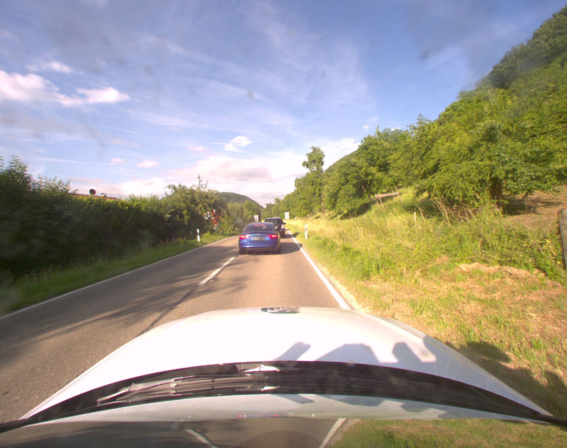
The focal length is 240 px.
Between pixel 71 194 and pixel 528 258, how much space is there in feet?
49.5

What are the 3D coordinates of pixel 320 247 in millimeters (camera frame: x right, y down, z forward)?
(1695, 1052, 11073)

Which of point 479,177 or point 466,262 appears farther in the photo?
point 479,177

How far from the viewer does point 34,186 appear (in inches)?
339

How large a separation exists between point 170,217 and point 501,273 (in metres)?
19.3

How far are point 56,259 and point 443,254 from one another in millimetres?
14939

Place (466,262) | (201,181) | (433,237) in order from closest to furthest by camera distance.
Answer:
(466,262) < (433,237) < (201,181)

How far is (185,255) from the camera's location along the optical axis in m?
10.8

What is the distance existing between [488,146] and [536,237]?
21.1ft

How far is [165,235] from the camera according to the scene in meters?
20.4

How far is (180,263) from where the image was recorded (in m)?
8.65

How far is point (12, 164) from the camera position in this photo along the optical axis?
7.66 metres

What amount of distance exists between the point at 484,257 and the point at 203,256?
30.2ft

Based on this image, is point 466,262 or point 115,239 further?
point 115,239

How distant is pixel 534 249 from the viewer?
15.4ft

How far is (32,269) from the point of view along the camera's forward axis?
9.15m

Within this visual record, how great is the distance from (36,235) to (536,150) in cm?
1913

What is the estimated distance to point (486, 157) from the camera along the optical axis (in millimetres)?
9439

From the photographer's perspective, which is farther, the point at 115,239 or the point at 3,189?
the point at 115,239

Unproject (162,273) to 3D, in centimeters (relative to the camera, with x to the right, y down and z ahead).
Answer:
(-365, 145, 704)

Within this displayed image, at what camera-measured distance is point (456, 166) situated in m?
9.65

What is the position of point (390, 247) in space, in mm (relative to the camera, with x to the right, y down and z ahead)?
(3346, 724, 7564)

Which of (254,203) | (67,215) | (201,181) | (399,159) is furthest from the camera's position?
(254,203)
